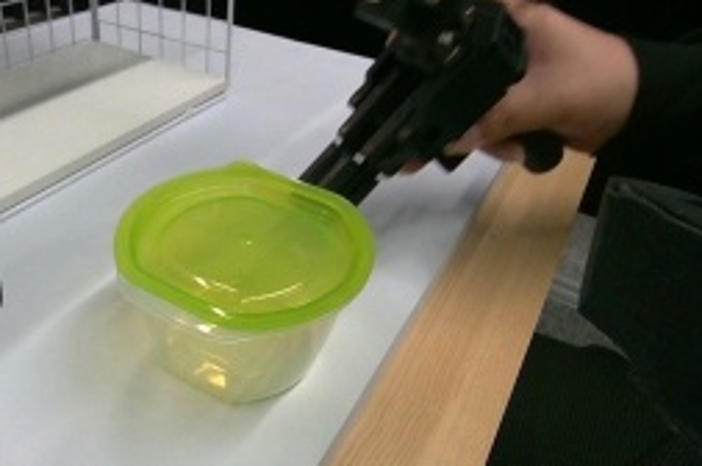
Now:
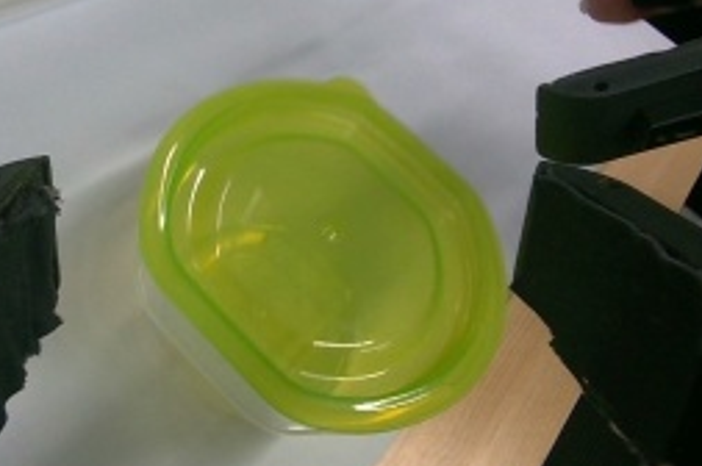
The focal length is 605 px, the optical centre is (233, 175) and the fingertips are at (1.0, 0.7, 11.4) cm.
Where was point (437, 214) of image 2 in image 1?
[318, 214]
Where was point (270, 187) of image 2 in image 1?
[199, 230]
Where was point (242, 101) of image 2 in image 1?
[166, 190]
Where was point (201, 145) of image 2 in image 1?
[146, 220]
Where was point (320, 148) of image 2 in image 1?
[228, 202]
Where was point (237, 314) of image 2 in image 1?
[189, 289]
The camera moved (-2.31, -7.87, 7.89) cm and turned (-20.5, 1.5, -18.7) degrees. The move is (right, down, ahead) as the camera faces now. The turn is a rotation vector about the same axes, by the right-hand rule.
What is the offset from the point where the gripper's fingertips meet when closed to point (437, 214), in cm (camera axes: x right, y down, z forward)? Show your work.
Match in image 1: (318, 214)
Lens distortion: small
With the camera's turn undone = (318, 214) rotated by (20.5, -1.5, 18.7) degrees = (323, 21)
Shift in y = 21 - 214 = -193 px
Pixels from centre = 21 - 175 = -154 px
Depth = (focal length * move down - pixels from centre * move ahead) / shift = (605 * (-7.87) - (-154) * 7.89) / (-193) = (-4761.35 - (-1215.06)) / (-193) = -3546.29 / (-193) = 18.4 cm
Right of the camera = (x - centre x) * depth / focal length = (437 - 233) * 18.4 / 605 = 6.2 cm
Down from the camera = (y - centre y) * depth / focal length = (214 - 175) * 18.4 / 605 = 1.2 cm
From the fingertips = (right, down, depth) - fingertips = (6.2, 1.2, 18.4) - (1.0, 0.7, 11.4) = (5.2, 0.5, 7.0) cm
If I closed now, would that point be between the fingertips? no
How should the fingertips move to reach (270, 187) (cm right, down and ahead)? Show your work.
Match in image 1: (199, 230)
Lens distortion: small
With the camera's turn undone = (199, 230) rotated by (20.5, -1.5, 18.7) degrees = (202, -4)
Shift in y = -4 - 187 = -191 px
Pixels from centre = -4 - 175 = -179 px
Depth = (focal length * move down - pixels from centre * move ahead) / shift = (605 * (-7.87) - (-179) * 7.89) / (-191) = (-4761.35 - (-1412.31)) / (-191) = -3349.04 / (-191) = 17.5 cm
Right of the camera = (x - centre x) * depth / focal length = (270 - 233) * 17.5 / 605 = 1.1 cm
Down from the camera = (y - centre y) * depth / focal length = (187 - 175) * 17.5 / 605 = 0.3 cm
From the fingertips = (right, down, depth) - fingertips = (1.1, 0.3, 17.5) - (1.0, 0.7, 11.4) = (0.1, -0.4, 6.1) cm
If I closed now, would that point be between the fingertips? no
